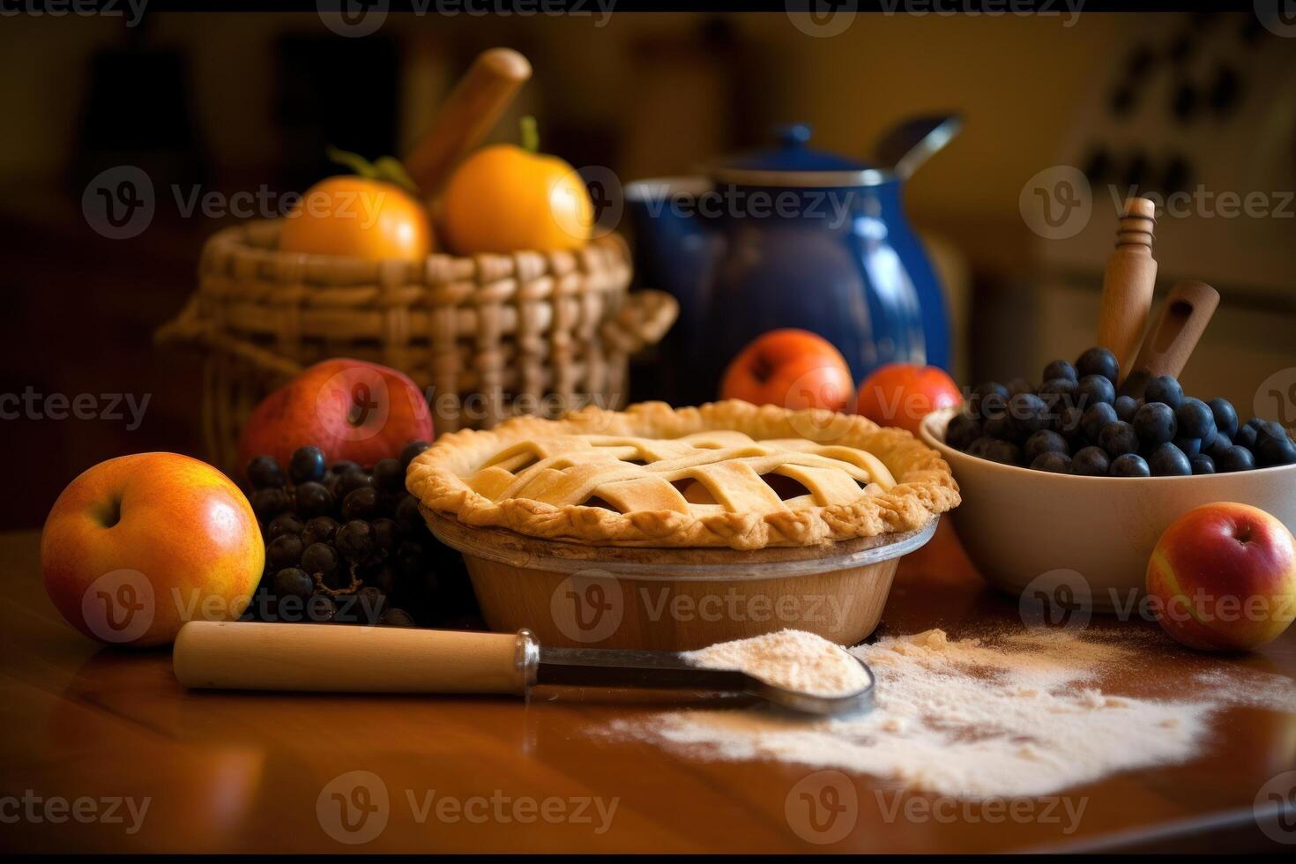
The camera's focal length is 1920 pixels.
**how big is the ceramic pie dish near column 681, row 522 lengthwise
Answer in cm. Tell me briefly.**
around 20.8 cm

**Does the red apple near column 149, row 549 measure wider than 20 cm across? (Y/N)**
N

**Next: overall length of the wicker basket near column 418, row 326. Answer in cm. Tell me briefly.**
Maybe 26.7 cm.

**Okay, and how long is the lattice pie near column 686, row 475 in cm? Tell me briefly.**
I'd guess 22.3 cm.

